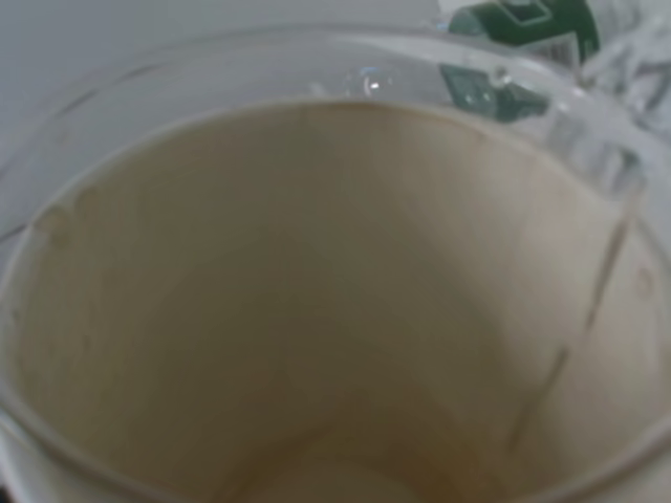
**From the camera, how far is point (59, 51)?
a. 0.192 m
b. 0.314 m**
b

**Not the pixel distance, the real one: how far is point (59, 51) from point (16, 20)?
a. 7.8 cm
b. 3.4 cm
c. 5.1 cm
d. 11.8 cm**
b

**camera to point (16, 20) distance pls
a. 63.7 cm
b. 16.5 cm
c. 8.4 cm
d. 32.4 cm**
d

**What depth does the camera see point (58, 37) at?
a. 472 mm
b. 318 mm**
b

